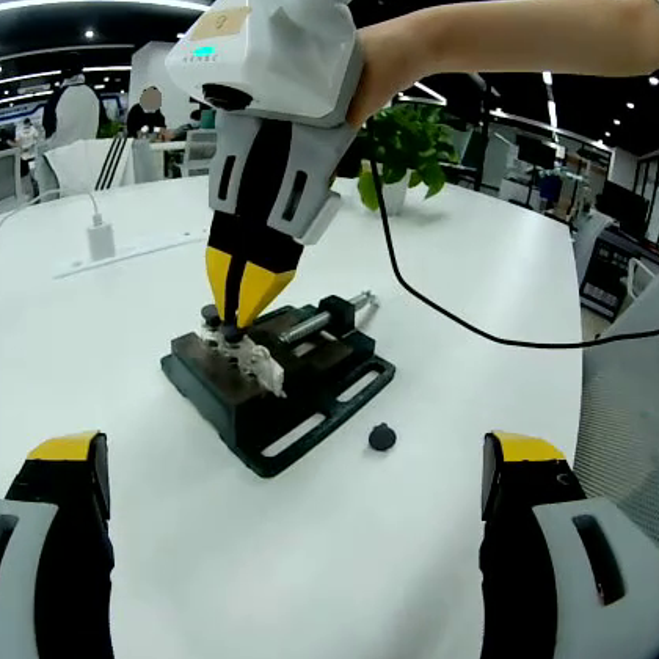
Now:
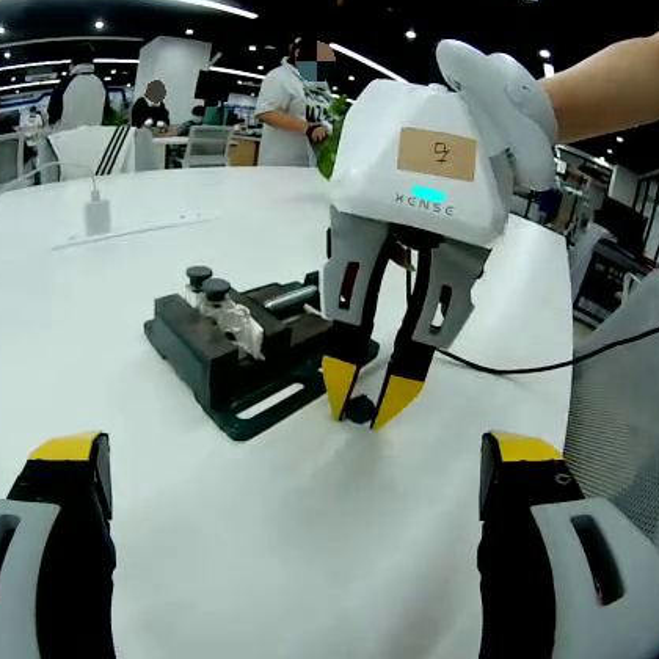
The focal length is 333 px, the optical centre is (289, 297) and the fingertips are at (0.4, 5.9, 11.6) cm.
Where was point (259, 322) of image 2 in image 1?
[279, 361]
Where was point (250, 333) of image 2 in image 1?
[271, 373]
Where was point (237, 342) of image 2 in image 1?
[259, 382]
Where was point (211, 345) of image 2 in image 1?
[234, 391]
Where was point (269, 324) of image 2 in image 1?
[288, 360]
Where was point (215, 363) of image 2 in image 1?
[240, 408]
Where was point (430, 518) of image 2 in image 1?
[439, 531]
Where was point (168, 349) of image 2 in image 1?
[189, 388]
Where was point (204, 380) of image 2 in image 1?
[229, 423]
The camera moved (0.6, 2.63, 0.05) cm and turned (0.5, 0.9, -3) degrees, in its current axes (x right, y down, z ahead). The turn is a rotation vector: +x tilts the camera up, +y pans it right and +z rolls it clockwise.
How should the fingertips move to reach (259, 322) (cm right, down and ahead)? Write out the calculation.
Same point in image 1: (279, 361)
Lens distortion: small
Without the rotation = (279, 361) rotated by (-0.5, -0.9, 3) degrees = (270, 363)
Disparity in y = 363 - 322 = 41 px
Pixels from centre = 363 - 297 = 66 px
Depth = (focal length * move down - pixels from centre * move ahead) / disparity = (333 * 2.63 - 66 * 0.05) / 41 = (875.79 - 3.3) / 41 = 872.49 / 41 = 21.3 cm
Right of the camera = (x - centre x) * depth / focal length = (259 - 289) * 21.3 / 333 = -1.9 cm
Down from the camera = (y - centre y) * depth / focal length = (322 - 297) * 21.3 / 333 = 1.6 cm
Offset = (right, down, depth) - fingertips = (-1.9, 1.6, 21.3) - (0.4, 5.9, 11.6) = (-2.3, -4.3, 9.7) cm
Is that point where the fingertips would close? no
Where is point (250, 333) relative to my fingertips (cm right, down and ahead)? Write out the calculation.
Same point in image 1: (271, 373)
Lens distortion: small
Without the rotation = (271, 373) rotated by (-0.5, -0.9, 3) degrees = (262, 375)
Disparity in y = 375 - 333 = 42 px
Pixels from centre = 375 - 297 = 78 px
Depth = (focal length * move down - pixels from centre * move ahead) / disparity = (333 * 2.63 - 78 * 0.05) / 42 = (875.79 - 3.9) / 42 = 871.89 / 42 = 20.8 cm
Right of the camera = (x - centre x) * depth / focal length = (250 - 289) * 20.8 / 333 = -2.4 cm
Down from the camera = (y - centre y) * depth / focal length = (333 - 297) * 20.8 / 333 = 2.2 cm
Offset = (right, down, depth) - fingertips = (-2.4, 2.2, 20.8) - (0.4, 5.9, 11.6) = (-2.8, -3.7, 9.2) cm
Is that point where the fingertips would close? no
